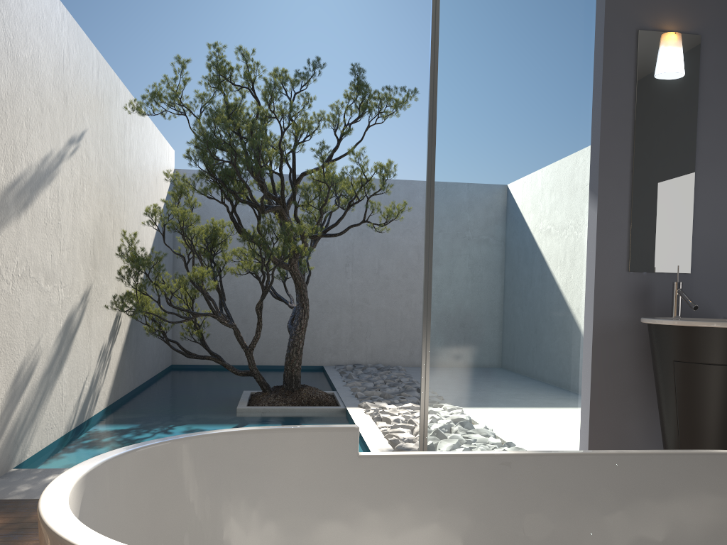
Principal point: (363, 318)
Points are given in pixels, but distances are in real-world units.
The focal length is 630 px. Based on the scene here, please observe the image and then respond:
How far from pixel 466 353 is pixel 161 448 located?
2220 millimetres

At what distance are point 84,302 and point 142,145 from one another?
8.47 ft

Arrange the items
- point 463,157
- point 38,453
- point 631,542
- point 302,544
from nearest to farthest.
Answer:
point 302,544 → point 631,542 → point 463,157 → point 38,453

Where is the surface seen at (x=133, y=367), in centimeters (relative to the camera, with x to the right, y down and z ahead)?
(-241, 51, 656)

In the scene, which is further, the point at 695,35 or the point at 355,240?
the point at 355,240

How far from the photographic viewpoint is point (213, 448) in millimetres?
1505

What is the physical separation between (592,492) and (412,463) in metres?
0.50

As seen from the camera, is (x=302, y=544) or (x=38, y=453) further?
(x=38, y=453)

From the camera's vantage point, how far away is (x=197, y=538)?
1.47m

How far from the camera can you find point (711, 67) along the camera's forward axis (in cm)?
337

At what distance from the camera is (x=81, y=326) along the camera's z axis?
4.84m

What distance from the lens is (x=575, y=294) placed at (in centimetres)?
345

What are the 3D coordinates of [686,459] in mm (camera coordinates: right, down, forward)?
(892, 390, 1732)

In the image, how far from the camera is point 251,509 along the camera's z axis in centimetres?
155

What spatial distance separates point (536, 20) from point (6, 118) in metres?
2.94

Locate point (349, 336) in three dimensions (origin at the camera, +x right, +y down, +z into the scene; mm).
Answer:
(-203, 274, 9205)

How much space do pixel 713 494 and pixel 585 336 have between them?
175cm

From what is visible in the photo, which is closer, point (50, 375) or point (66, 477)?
point (66, 477)

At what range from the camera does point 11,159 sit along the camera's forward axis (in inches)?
140

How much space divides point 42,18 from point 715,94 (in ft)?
13.2

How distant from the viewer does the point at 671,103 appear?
334cm

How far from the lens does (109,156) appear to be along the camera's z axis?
553cm

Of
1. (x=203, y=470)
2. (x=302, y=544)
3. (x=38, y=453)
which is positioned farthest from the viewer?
(x=38, y=453)
